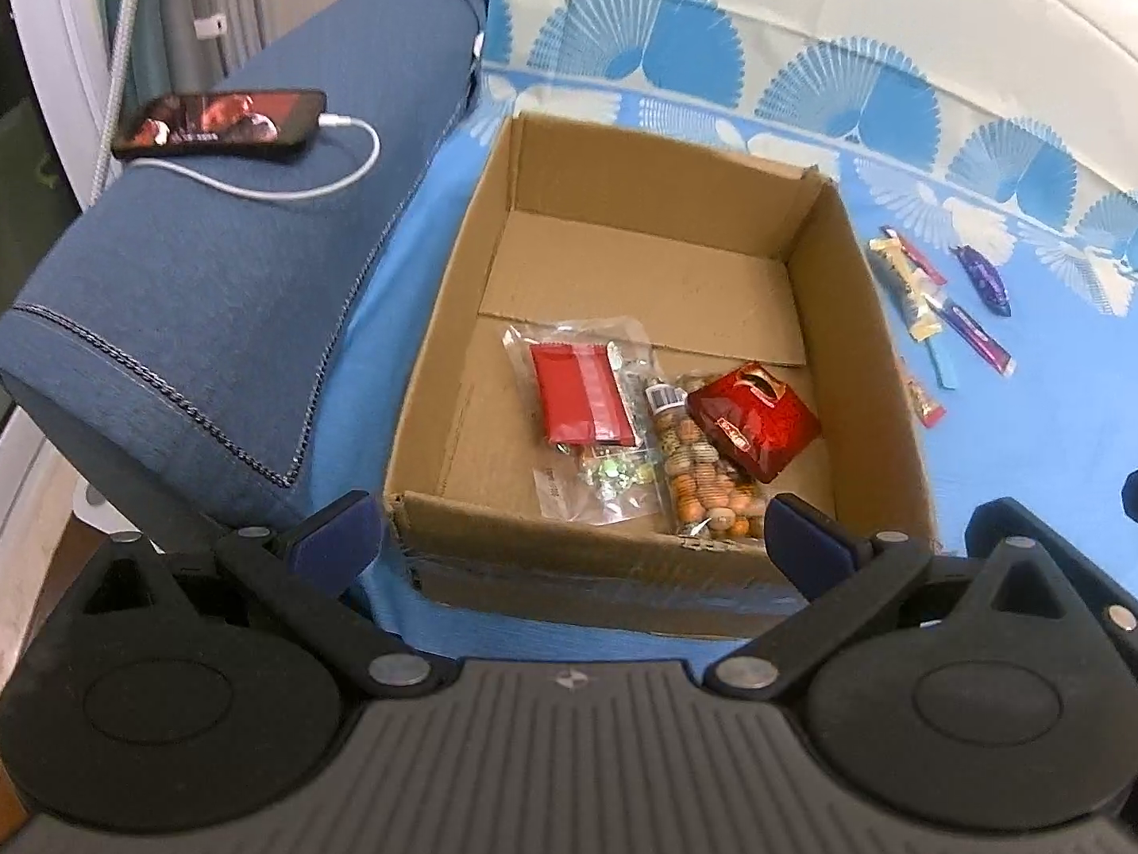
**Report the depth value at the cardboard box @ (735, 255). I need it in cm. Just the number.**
53

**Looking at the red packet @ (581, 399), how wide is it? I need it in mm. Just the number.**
52

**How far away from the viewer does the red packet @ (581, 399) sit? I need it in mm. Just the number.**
376

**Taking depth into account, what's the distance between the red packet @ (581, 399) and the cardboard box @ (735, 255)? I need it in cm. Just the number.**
25

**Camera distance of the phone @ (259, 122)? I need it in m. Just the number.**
0.34

